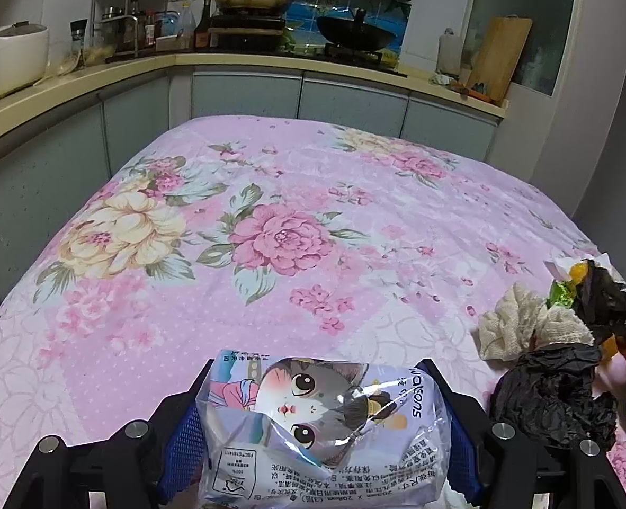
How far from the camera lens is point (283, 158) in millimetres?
352

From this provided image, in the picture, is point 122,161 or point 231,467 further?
point 122,161

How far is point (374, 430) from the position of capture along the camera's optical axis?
0.242 feet

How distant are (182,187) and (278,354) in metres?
0.189

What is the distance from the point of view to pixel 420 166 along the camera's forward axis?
41.6cm

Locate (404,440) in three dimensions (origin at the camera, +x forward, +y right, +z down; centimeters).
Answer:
(7.0, 2.3, 4.7)

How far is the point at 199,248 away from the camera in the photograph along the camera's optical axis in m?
0.215

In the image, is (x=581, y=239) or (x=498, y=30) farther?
(x=498, y=30)

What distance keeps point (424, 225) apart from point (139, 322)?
246 mm

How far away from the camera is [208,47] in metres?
1.127

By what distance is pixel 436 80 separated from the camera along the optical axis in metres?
1.340

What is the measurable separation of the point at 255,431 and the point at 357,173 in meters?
0.315

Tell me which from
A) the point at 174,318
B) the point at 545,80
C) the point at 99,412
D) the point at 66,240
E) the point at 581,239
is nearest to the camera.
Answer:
the point at 99,412

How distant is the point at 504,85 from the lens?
945 mm

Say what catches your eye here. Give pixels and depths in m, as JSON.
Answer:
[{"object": "tissue packet", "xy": [325, 441], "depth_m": 0.072}]

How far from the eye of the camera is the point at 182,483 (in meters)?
0.062

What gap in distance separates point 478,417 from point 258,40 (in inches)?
50.17

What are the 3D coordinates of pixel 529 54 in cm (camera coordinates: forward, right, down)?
(81.8, 76.6, -74.8)
